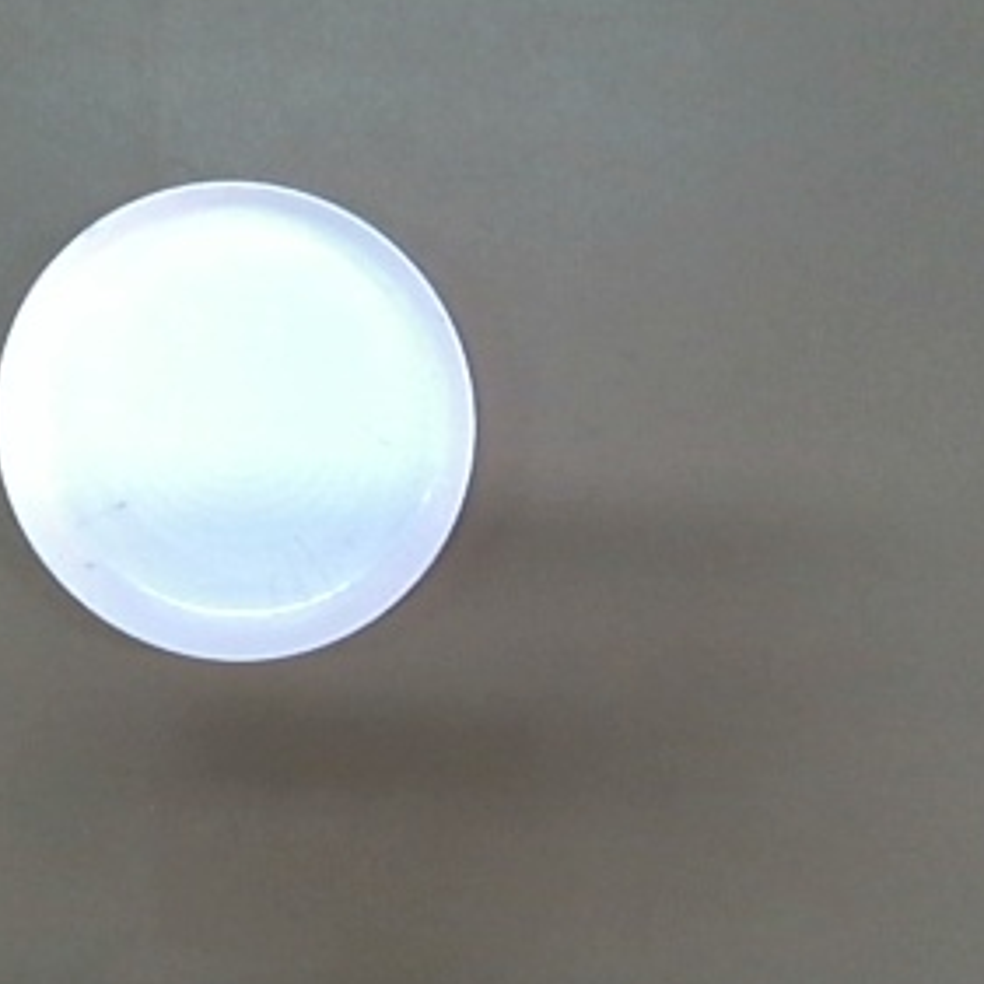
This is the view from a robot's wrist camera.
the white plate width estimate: 186 mm.
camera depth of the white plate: 537 mm.
